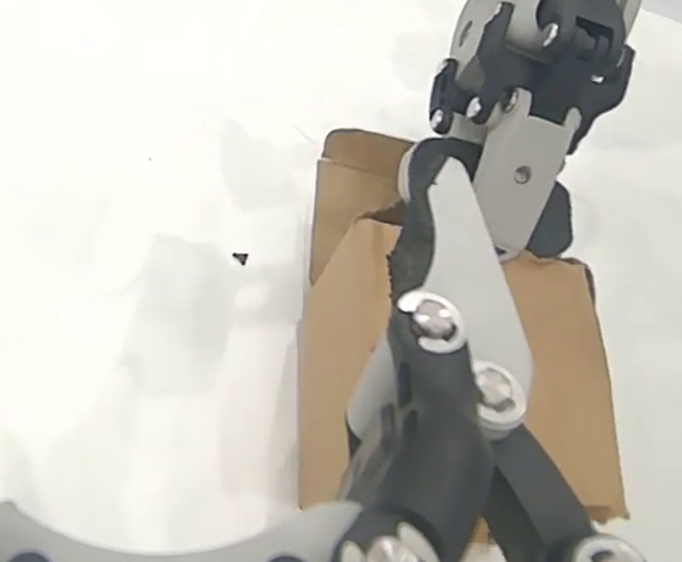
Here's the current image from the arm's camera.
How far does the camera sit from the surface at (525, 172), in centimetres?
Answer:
21.8 centimetres.
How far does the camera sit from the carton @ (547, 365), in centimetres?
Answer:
22.0 centimetres.
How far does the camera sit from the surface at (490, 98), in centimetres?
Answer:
22.0 centimetres.
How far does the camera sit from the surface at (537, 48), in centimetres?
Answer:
21.2 centimetres.
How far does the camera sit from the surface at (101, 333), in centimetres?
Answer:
26.1 centimetres.
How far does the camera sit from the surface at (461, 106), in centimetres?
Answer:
25.7 centimetres.
